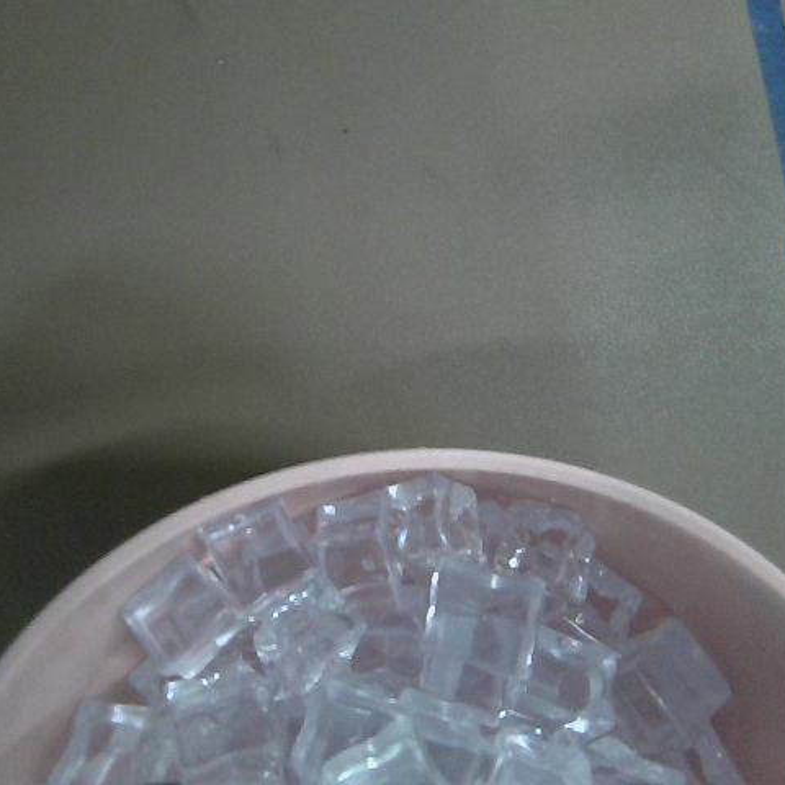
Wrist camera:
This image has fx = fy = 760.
Q1. Looking at the gripper camera image, is the ice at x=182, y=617 narrower than 1.5 cm? Return JSON.
A1. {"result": false}

Q2. what sideways direction should the ice move in to be centred in the image horizontally? Return JSON.
A2. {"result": "right"}

